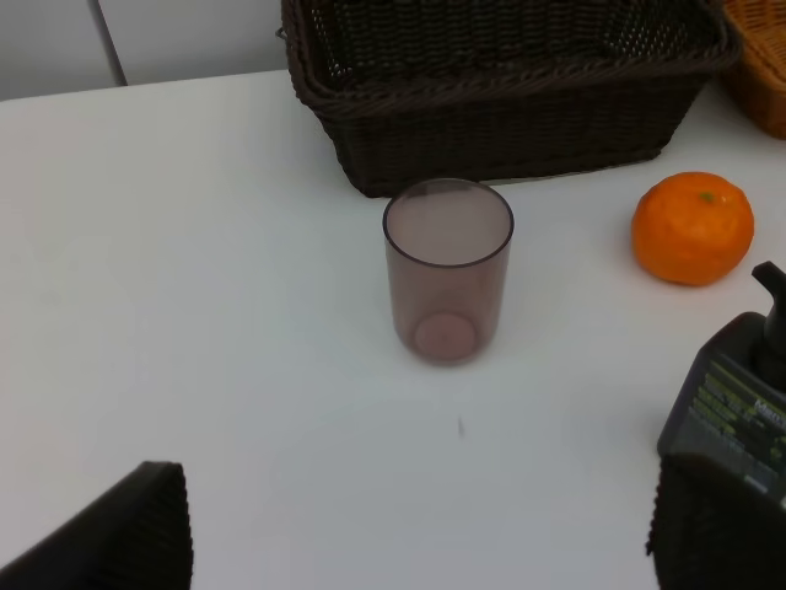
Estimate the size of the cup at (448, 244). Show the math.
Actual span: about 10.9 cm
Opposite edges: (448, 180), (448, 363)
Span in the image = 363 - 180 = 183 px
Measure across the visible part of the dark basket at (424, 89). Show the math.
Actual span: about 26.7 cm
Opposite edges: (300, 98), (693, 98)
Span in the image = 693 - 300 = 393 px
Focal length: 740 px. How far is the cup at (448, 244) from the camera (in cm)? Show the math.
Distance from the camera = focal length * actual span / span in the image = 740 * 10.9 / 183 = 44.1 cm
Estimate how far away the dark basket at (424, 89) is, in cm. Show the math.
Distance from the camera = focal length * actual span / span in the image = 740 * 26.7 / 393 = 50.3 cm
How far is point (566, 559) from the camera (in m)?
0.379
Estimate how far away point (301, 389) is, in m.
0.450
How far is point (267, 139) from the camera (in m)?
0.607
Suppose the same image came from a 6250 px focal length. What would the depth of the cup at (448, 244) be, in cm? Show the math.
Distance from the camera = focal length * actual span / span in the image = 6250 * 10.9 / 183 = 372.3 cm
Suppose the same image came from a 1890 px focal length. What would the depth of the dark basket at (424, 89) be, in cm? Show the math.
Distance from the camera = focal length * actual span / span in the image = 1890 * 26.7 / 393 = 128.4 cm
